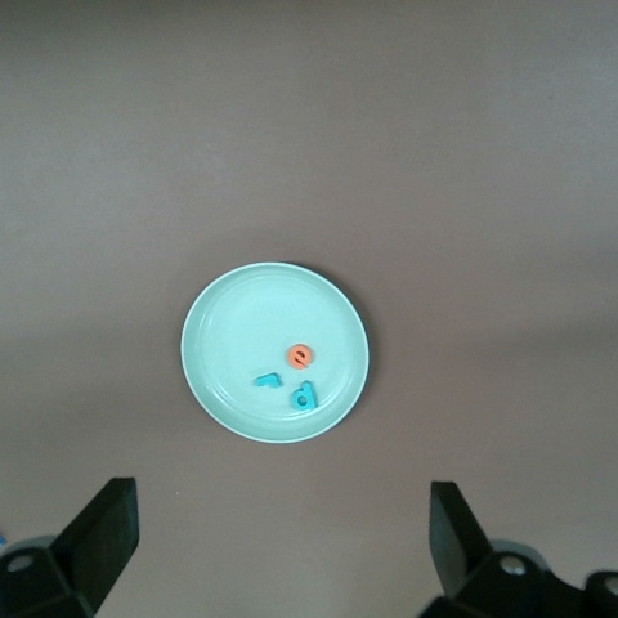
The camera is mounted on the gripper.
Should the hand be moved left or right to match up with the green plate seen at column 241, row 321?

left

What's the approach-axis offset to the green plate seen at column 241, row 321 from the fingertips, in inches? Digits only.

14.9

